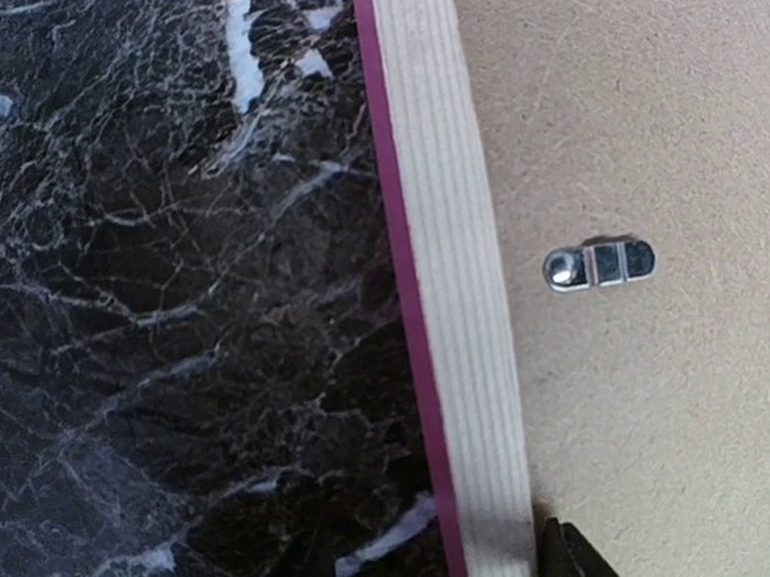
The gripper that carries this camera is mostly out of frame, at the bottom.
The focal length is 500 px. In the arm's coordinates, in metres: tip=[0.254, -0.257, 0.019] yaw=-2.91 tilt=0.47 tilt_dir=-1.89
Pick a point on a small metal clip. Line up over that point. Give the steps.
Small metal clip: pixel (602, 262)
Going straight down, the gripper lands at: (427, 532)
Error right in the picture ≈ 0.037 m
Error up in the picture ≈ 0.058 m
Picture right, in the arm's axes = (cos(yaw), sin(yaw)) = (cos(-2.91), sin(-2.91)) = (-0.973, -0.230)
Picture up, in the arm's axes = (-sin(yaw), cos(yaw)) = (0.230, -0.973)
Move = error right × picture right + error up × picture up = 0.037 × (-0.973, -0.230) + 0.058 × (0.230, -0.973) = (-0.023, -0.065) m
Goal = tip + move = (0.254, -0.257) + (-0.023, -0.065) = (0.231, -0.322) m
Length of the move = √((-0.023)² + (-0.065)²) = 0.069 m
Lined up before moving (within 0.02 m)? 0.069 ≥ 0.02, so no
